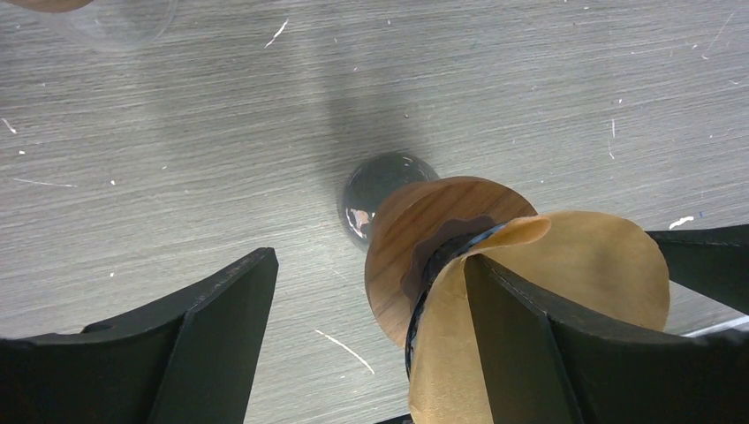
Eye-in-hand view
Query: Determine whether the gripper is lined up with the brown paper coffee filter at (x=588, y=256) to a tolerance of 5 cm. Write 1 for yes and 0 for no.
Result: 0
